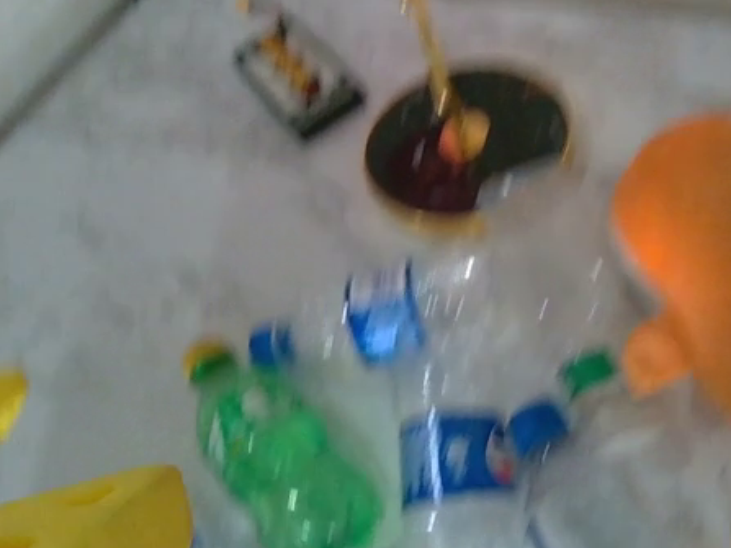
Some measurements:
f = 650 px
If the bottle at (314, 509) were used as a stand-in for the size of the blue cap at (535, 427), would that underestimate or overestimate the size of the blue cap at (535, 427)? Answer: Overestimate.
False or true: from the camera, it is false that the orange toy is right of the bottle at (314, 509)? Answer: False.
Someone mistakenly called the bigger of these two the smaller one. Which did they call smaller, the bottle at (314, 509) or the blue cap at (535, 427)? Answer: The bottle.
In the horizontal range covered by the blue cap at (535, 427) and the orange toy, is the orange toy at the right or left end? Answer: Right.
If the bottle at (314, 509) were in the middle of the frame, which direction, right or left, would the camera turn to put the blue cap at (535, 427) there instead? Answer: Right.
